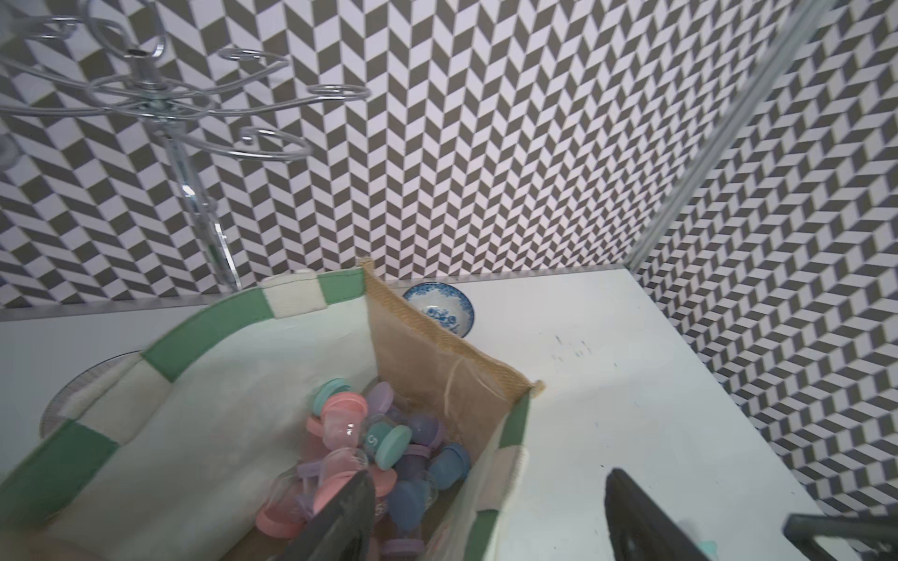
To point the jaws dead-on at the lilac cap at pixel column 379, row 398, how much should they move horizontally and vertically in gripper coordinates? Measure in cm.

Left 10.2 centimeters, down 17.0 centimeters.

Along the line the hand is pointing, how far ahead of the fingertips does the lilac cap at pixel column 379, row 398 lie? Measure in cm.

20.4 centimeters.

